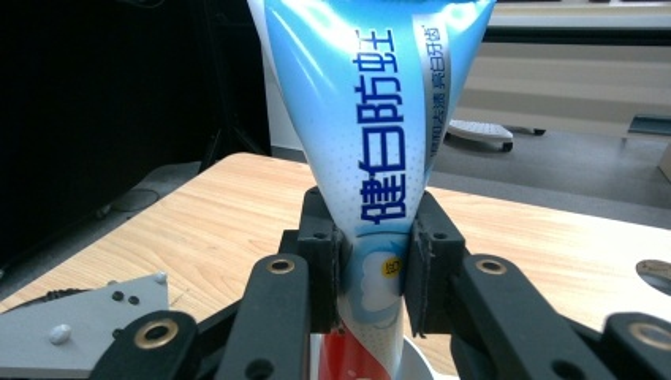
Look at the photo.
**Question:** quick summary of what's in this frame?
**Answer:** A black two-jaw gripper is holding a blue and white tube with Chinese lettering, upright above a light wood tabletop.

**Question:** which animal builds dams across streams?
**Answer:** The beaver

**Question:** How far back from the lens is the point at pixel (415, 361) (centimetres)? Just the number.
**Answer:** 15

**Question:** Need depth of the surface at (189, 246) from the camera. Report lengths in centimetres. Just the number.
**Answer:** 37

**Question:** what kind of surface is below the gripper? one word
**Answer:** Table

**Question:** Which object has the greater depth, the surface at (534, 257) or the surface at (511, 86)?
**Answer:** surface at (511, 86)

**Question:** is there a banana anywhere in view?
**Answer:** No, there's no banana in view.

